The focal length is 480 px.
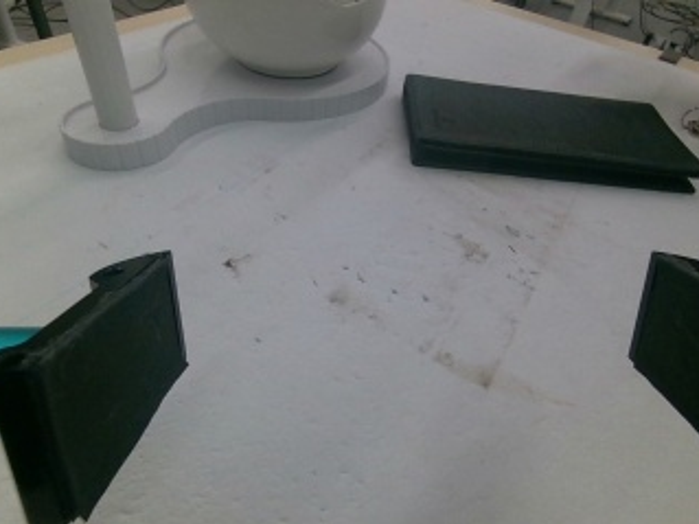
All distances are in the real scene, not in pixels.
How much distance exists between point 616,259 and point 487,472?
0.147 meters

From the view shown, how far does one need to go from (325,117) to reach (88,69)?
13.8 cm

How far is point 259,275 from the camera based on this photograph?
0.691ft

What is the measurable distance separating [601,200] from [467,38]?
268mm

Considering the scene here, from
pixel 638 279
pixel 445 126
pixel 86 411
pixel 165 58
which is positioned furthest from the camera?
pixel 165 58

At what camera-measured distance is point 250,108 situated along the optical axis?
30.3cm

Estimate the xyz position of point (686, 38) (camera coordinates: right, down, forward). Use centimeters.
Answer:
(164.8, -109.2, 225.5)

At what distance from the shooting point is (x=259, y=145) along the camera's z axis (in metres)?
0.288

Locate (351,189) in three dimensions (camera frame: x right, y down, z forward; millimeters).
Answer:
(1, -40, 265)

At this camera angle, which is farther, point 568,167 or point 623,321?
point 568,167

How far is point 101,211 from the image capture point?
23.1 centimetres

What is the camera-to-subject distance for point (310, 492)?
147 millimetres

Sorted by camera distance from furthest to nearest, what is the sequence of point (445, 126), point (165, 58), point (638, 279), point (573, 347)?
point (165, 58) > point (445, 126) > point (638, 279) > point (573, 347)

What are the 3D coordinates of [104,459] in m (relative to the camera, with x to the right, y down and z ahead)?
(-0.035, 0.028, 0.068)

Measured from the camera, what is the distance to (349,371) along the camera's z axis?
18.0cm

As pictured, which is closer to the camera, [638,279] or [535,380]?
[535,380]

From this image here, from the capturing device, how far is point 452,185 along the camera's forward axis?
0.278 meters

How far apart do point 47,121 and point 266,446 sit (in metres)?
0.244

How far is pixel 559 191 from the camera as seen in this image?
286 millimetres

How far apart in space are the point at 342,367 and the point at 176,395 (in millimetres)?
59

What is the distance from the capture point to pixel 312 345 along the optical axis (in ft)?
0.611

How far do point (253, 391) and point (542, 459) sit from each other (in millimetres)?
103
